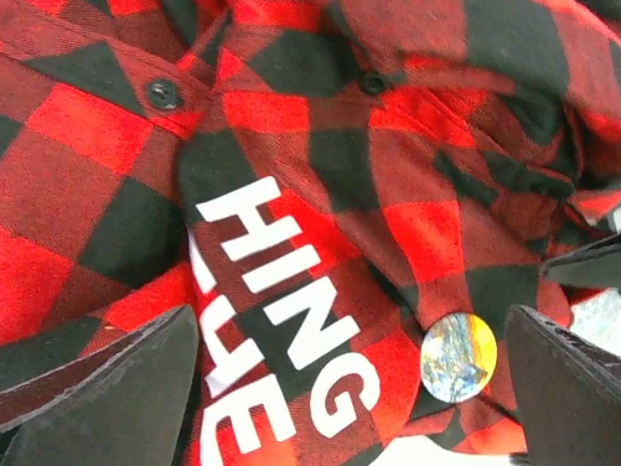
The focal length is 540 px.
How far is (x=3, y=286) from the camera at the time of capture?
0.200 m

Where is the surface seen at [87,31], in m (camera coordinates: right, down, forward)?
(-0.088, -0.080, 0.223)

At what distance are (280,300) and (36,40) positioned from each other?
0.452ft

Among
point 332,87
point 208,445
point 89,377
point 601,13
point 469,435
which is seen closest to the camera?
point 89,377

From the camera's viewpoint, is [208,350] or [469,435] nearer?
[208,350]

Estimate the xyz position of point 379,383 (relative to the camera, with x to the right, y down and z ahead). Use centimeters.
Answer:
(2.9, 6.4, 22.2)

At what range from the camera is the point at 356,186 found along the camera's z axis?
23.7 cm

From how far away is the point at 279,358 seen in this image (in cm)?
20.0

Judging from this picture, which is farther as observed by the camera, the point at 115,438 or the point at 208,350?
the point at 208,350

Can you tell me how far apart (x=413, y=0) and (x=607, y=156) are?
0.348 ft

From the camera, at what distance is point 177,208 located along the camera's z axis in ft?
0.726

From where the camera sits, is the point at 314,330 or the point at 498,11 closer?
the point at 498,11

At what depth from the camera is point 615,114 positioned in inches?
7.26

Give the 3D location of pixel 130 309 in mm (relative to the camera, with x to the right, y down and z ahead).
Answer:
(-65, 28, 201)

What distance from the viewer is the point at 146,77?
220mm

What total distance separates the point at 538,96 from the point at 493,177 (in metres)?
0.058

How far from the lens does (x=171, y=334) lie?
0.128m

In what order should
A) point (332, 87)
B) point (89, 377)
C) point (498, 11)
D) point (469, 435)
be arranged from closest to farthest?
point (89, 377), point (498, 11), point (332, 87), point (469, 435)

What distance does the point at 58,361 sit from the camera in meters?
0.182

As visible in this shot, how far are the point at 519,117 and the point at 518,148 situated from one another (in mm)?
14

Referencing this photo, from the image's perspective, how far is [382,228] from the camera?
0.784ft

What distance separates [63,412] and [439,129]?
0.619ft

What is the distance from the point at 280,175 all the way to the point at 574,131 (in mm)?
116
